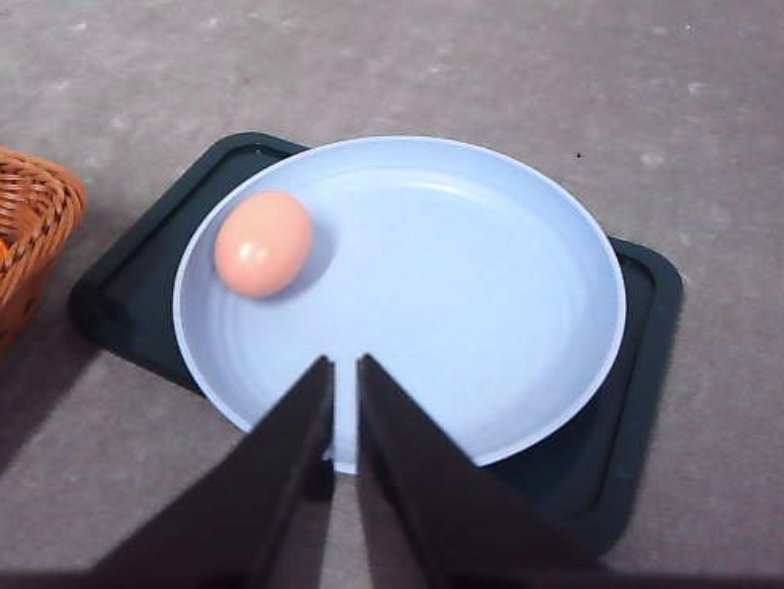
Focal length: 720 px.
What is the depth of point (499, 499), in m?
0.078
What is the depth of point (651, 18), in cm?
54.1
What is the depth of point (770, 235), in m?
0.379
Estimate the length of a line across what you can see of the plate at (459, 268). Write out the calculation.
Physical size ≈ 19.5 cm
Edge pixels: (173, 316), (623, 289)
Size in the image = sqrt((623 - 173)^2 + (316 - 289)^2) = 451 px
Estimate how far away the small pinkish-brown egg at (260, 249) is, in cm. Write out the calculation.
Physical size ≈ 5.3 cm
Edge pixels: (239, 293), (288, 194)
Size in the image = sqrt((288 - 239)^2 + (293 - 194)^2) = 110 px
Depth = focal length * physical size / size in the image = 720 * 5.3 / 110 = 34.7 cm
